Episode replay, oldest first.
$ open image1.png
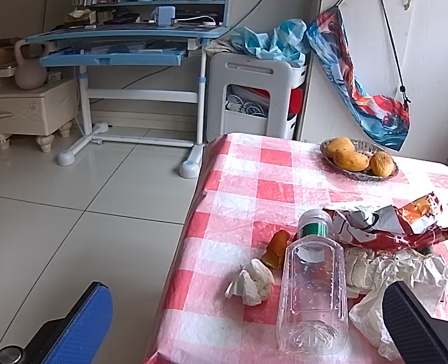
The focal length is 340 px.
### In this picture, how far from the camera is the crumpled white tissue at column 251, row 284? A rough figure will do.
That's 307 mm.

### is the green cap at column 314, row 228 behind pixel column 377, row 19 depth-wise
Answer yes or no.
no

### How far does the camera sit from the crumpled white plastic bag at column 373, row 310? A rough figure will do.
The crumpled white plastic bag at column 373, row 310 sits about 277 mm away.

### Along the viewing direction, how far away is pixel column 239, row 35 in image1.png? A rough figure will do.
Depth: 1296 mm.

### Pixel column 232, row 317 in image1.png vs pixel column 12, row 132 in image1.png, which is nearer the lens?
Should be pixel column 232, row 317 in image1.png.

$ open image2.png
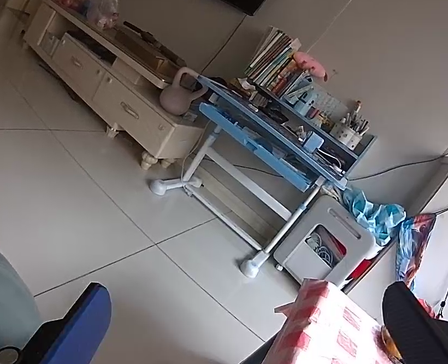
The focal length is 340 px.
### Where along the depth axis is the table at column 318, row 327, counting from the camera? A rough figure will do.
The table at column 318, row 327 sits about 565 mm away.

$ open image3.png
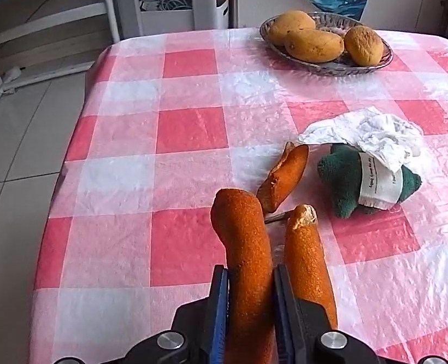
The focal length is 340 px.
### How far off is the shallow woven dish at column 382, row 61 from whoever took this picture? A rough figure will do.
It's 321 mm away.

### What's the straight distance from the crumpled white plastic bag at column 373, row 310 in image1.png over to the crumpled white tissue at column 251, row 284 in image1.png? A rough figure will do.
Somewhere around 120 mm.

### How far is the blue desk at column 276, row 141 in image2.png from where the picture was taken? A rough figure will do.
Maybe 1366 mm.

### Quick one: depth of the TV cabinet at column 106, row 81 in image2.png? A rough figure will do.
1739 mm.

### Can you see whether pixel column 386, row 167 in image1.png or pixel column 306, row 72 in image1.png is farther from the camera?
pixel column 306, row 72 in image1.png

